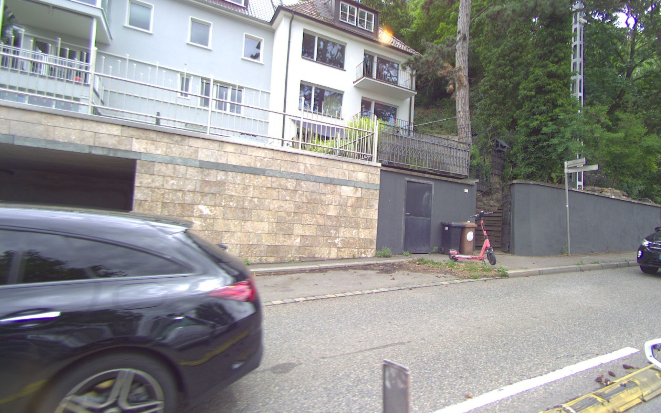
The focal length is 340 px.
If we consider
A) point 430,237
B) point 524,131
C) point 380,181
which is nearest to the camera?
point 380,181

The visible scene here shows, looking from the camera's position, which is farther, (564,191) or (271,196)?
(564,191)

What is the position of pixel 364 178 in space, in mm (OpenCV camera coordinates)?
(836, -775, 8973)

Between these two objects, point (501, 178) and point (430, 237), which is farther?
point (501, 178)

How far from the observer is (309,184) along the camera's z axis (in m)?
8.26

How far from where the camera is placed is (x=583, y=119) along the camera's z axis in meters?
11.2

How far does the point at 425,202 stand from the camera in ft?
32.6

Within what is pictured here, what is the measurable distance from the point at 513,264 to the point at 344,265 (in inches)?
161

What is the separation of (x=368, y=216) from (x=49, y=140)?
681cm

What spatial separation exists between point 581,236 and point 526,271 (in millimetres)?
5261

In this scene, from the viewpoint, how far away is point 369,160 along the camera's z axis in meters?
9.03

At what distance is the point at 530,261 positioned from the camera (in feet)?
28.7

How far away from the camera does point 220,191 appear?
7326 millimetres

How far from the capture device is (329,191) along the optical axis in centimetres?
846

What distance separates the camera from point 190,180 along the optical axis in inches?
279

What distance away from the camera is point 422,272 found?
7.40 m

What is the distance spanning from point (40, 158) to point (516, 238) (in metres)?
12.9

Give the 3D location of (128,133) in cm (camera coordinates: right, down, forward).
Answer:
(-396, -140, 656)

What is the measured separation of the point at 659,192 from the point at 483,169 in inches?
325

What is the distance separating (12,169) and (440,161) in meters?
14.4

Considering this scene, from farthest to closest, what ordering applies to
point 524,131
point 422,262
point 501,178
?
point 501,178 > point 524,131 > point 422,262

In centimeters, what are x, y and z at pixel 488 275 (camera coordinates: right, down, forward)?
(335, 138, 728)

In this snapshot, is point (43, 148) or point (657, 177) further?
point (657, 177)
